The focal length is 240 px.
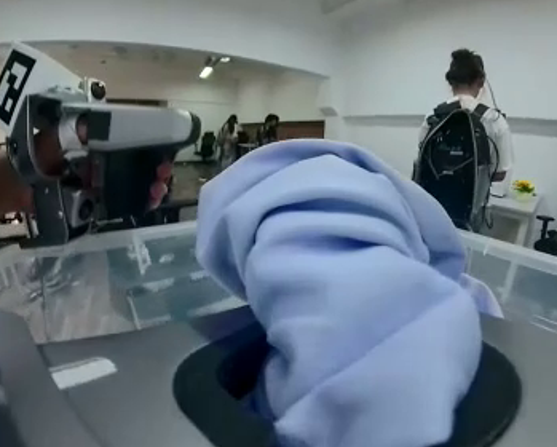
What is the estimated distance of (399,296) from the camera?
6.2 centimetres

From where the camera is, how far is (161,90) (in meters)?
6.082

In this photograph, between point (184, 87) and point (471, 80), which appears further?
point (184, 87)

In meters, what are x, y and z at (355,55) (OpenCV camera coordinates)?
(1.071, -2.593, 3.008)

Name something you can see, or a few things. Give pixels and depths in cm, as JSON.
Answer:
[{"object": "blue cloth", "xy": [335, 288], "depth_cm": 6.5}]

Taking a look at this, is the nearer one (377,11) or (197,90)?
(377,11)

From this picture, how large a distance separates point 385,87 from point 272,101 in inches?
143.51

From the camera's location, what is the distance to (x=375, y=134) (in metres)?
3.139

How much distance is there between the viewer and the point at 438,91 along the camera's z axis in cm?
206.8

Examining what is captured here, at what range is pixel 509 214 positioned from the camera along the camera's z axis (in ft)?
3.815

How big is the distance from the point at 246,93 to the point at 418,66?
5339 mm

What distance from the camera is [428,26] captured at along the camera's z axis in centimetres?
186.0

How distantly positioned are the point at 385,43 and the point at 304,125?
2435 millimetres

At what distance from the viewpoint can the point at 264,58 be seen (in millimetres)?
2952

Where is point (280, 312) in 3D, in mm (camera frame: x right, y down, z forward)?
(0, 26, 73)

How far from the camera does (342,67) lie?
3321 millimetres

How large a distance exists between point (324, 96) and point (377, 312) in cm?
417.5

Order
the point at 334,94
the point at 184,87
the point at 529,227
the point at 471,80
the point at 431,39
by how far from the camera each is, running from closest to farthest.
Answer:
the point at 471,80, the point at 529,227, the point at 431,39, the point at 334,94, the point at 184,87
